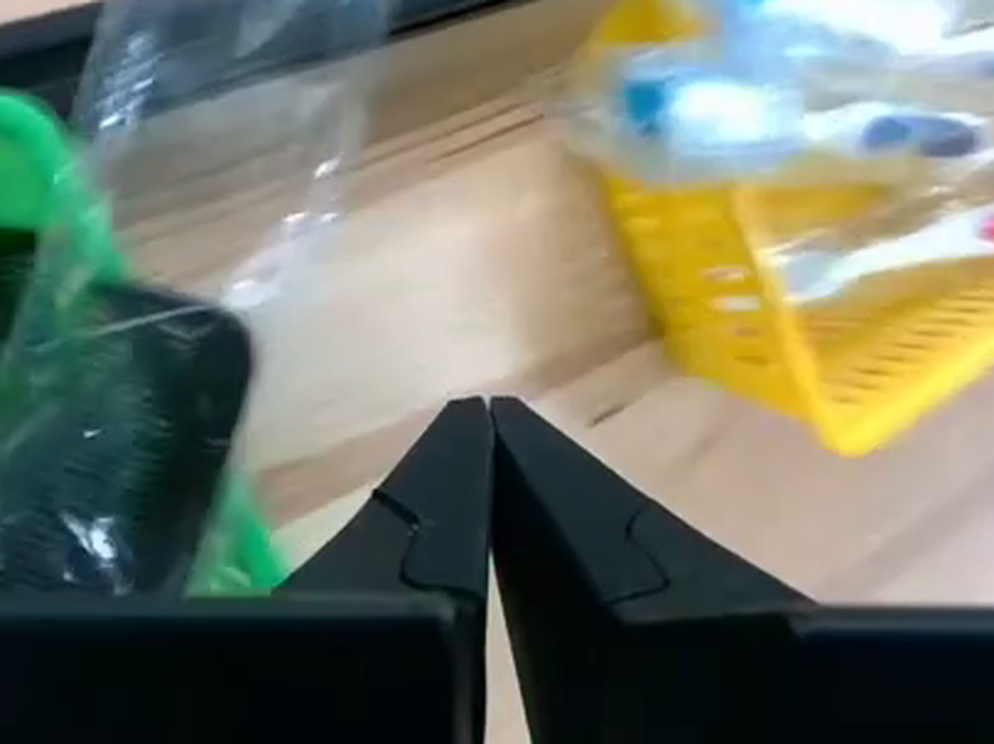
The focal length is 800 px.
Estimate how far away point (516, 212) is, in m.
0.203
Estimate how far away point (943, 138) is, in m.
0.189
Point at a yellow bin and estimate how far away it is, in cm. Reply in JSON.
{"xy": [852, 374], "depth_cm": 18.2}
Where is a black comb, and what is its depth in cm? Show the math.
Location: (109, 477)
Opposite edges: (36, 424), (216, 480)
Size in the image = √((216 − 36)² + (480 − 424)²) = 189 px
Actual size ≈ 2.9 cm
Distance = focal length × actual size ÷ size in the image = 800 × 2.9 ÷ 189 = 12.3 cm
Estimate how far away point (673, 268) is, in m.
0.196
